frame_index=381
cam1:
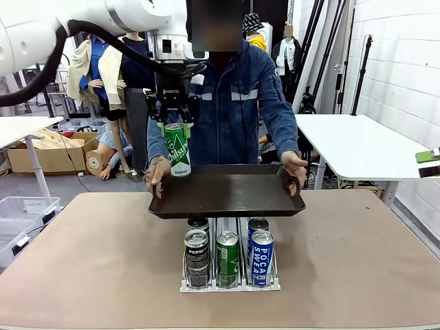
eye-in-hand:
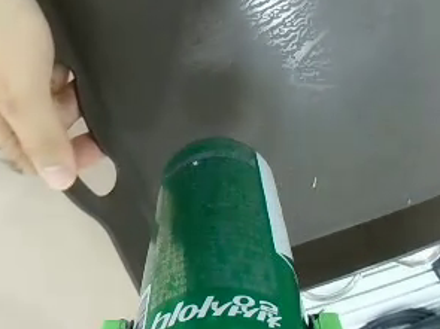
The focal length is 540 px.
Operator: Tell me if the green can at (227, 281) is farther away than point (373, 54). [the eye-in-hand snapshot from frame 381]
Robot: No.
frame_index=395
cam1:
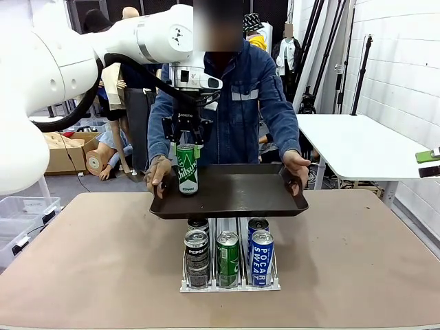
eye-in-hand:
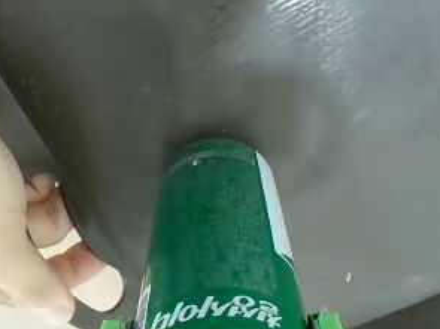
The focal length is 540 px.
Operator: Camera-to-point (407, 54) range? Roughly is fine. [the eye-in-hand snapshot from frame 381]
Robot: 12 inches.
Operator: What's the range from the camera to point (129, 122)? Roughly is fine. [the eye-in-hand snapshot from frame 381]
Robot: 12 inches.
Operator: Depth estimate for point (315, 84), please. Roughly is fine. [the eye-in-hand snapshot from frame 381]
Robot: 12 inches.
